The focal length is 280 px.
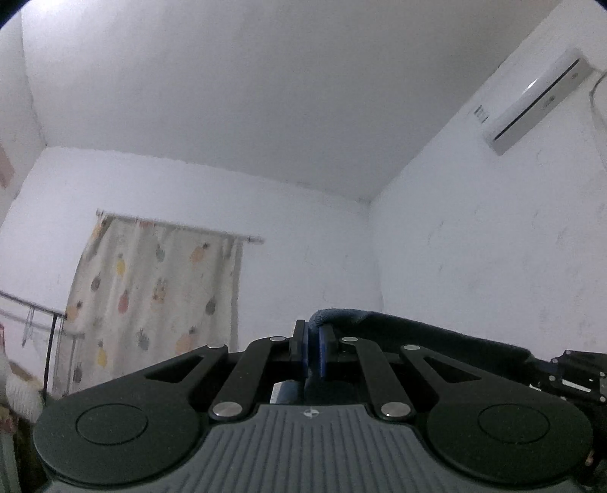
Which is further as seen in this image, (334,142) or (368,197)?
(368,197)

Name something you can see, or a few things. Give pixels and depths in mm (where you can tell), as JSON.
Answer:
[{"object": "cream curtain", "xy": [151, 299], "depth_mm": 1406}, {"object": "clothes rail", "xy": [41, 309]}, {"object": "dark blue garment", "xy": [436, 335]}, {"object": "air conditioner", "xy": [535, 102]}]

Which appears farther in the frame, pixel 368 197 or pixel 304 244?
pixel 368 197

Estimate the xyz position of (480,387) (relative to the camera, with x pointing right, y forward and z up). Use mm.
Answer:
(45, 61, -35)

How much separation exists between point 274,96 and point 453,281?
148.0 centimetres

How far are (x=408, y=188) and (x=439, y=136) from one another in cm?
44.4

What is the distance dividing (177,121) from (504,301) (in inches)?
85.46

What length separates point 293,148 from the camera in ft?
6.108

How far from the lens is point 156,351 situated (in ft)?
4.232

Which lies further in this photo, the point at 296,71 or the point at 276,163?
the point at 276,163

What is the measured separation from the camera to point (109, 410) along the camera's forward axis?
4.8cm

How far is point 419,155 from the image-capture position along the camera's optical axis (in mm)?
1818

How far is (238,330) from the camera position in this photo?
1.520 metres

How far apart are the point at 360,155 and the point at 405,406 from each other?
202.9cm

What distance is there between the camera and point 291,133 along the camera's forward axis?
174.4 cm

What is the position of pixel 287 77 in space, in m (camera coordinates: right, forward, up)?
(-0.146, 1.367, 1.027)

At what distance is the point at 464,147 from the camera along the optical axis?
142.6 cm

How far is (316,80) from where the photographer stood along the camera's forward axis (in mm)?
1388
